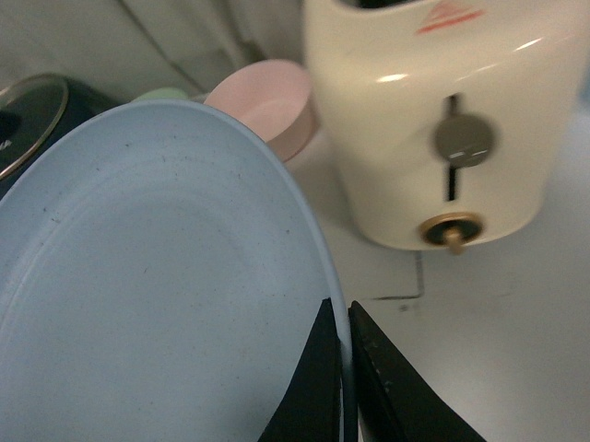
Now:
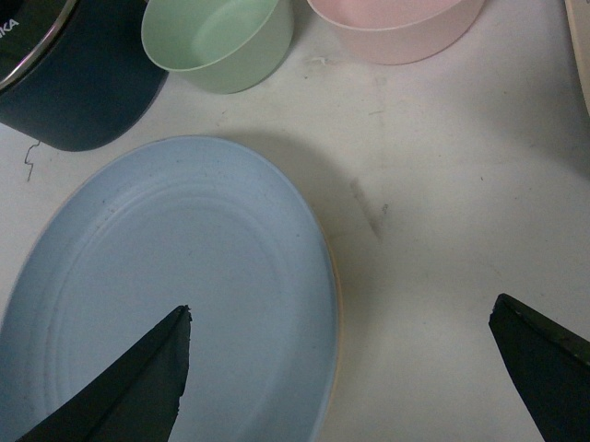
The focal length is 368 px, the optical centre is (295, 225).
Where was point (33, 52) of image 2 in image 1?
[18, 160]
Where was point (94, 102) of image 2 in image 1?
hidden
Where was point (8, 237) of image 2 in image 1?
out of view
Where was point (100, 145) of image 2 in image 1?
hidden
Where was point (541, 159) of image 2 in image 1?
[332, 228]
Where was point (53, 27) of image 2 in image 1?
[34, 145]
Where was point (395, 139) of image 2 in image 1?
hidden
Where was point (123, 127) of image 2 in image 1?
hidden
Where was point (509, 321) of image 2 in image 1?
on the gripper
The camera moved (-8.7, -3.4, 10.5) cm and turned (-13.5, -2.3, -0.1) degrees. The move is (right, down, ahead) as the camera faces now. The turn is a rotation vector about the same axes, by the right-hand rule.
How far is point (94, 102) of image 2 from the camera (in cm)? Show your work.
Same point in image 1: hidden, so can't triangulate
Depth: about 27.7 cm
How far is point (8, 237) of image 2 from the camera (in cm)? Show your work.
Same point in image 1: out of view, so can't triangulate
Depth: about 33.3 cm
